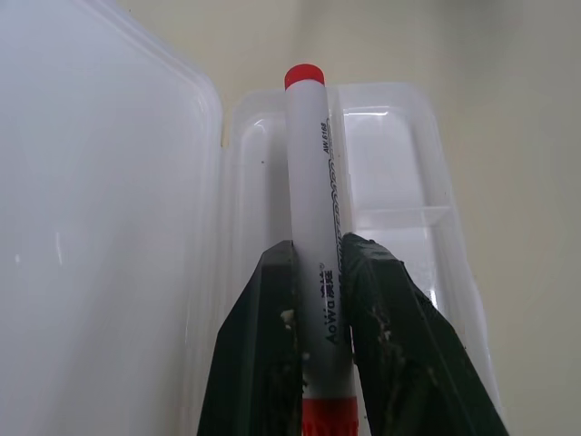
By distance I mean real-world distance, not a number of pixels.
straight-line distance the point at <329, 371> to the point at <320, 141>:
2.4 inches
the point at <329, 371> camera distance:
3.1 inches
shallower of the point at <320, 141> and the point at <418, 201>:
The point at <320, 141>
